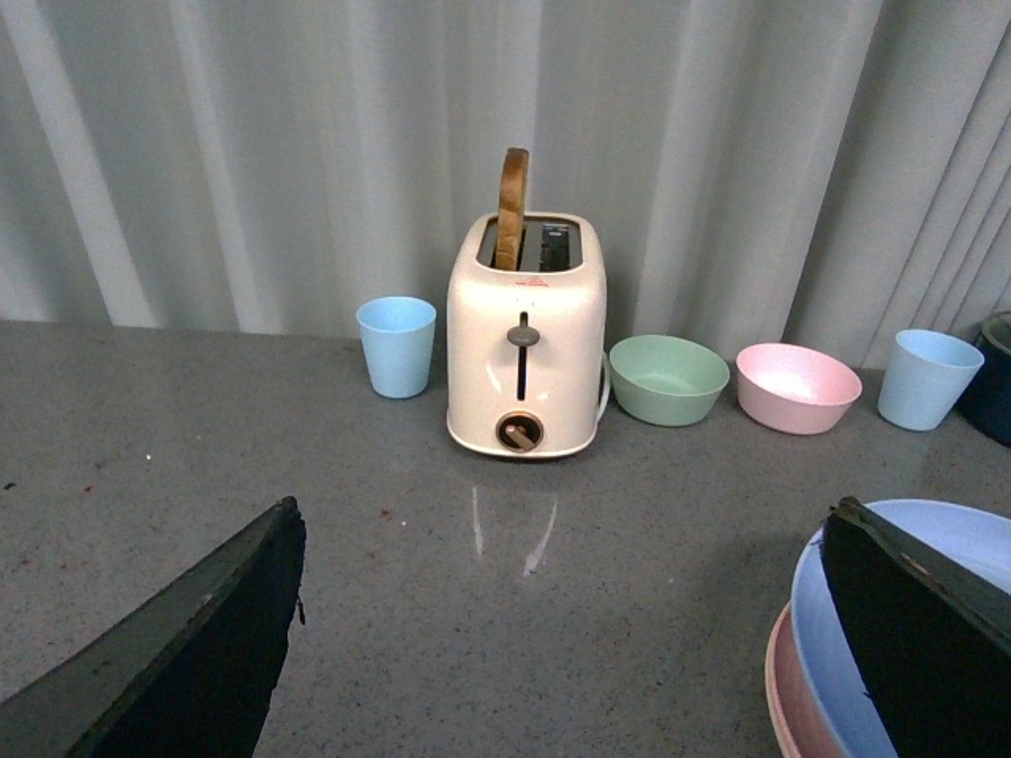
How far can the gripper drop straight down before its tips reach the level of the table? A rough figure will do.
~279 millimeters

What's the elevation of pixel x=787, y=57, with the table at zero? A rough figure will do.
~319 millimeters

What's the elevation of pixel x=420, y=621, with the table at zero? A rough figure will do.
~0 millimeters

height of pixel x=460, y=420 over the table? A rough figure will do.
~41 millimeters

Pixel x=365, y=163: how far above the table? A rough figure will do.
~210 millimeters

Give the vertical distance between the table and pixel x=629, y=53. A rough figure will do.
~315 millimeters

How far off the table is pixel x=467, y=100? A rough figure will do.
~266 millimeters

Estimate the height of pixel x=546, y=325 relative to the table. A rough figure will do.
~143 millimeters

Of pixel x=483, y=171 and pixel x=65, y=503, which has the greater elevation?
pixel x=483, y=171

